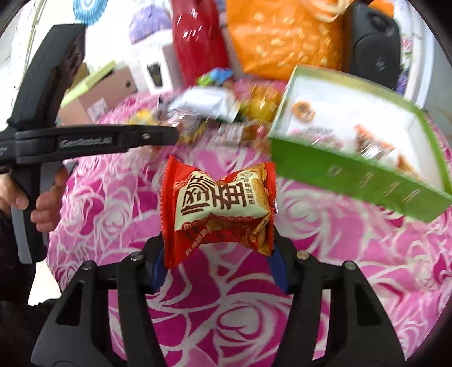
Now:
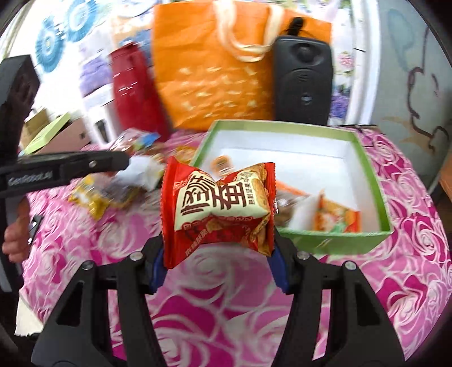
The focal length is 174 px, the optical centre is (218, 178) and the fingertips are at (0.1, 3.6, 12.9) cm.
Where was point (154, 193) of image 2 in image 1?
[231, 127]
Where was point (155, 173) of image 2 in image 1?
[233, 106]
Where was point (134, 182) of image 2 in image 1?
[209, 112]
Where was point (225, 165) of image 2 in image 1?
[305, 109]
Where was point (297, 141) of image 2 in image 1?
[371, 101]
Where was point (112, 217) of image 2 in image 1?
[172, 154]
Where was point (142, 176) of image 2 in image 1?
[221, 106]
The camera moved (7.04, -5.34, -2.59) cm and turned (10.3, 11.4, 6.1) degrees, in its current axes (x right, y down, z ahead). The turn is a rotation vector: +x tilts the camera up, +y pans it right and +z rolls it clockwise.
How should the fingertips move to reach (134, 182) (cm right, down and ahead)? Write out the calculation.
Match in image 1: (209, 112)
Lens distortion: too large to triangulate
Estimated depth ≈ 26.4 cm
Right of the camera ≈ -13.7 cm
Down from the camera ≈ 0.7 cm
From the fingertips = (right, down, depth) - fingertips = (-13.7, 0.7, 26.4) - (0.1, 3.6, 12.9) = (-13.8, -2.9, 13.5) cm
If I closed now, would that point be between the fingertips? no
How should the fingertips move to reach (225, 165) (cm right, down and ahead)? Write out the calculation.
Match in image 1: (305, 109)
Lens distortion: too large to triangulate
Estimated depth ≈ 30.9 cm
Right of the camera = (x - centre x) * depth / focal length = (225 - 218) * 30.9 / 174 = 1.2 cm
Down from the camera = (y - centre y) * depth / focal length = (165 - 178) * 30.9 / 174 = -2.3 cm
From the fingertips = (right, down, depth) - fingertips = (1.2, -2.3, 30.9) - (0.1, 3.6, 12.9) = (1.1, -5.9, 18.0) cm
If I closed now, would that point be between the fingertips? no
